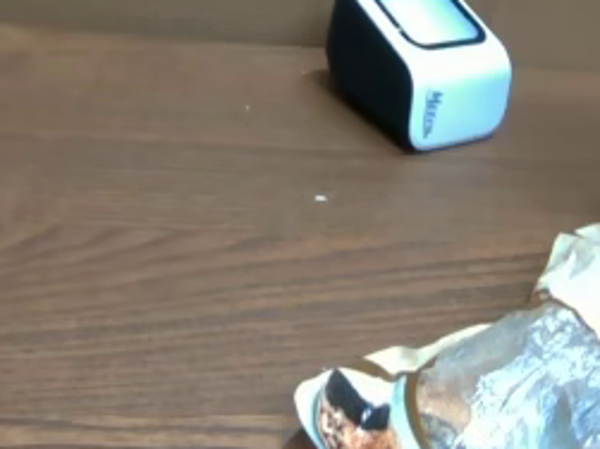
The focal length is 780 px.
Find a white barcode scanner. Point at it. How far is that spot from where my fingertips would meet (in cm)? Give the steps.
Where the fingertips would meet: pixel (219, 414), depth ≈ 9.5 cm
White barcode scanner: pixel (419, 60), depth ≈ 49.1 cm
Forward = object depth − fingertip depth = 49.1 − 9.5 = 39.6 cm
Right of the fingertips ≈ 12.2 cm
Down from the fingertips ≈ -8.4 cm
Straight-line distance = √(forward² + right² + down²) = √(39.6² + 12.2² + (-8.4)²) = 42.3 cm
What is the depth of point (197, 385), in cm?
32.0
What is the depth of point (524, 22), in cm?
65.4
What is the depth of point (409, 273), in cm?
40.1
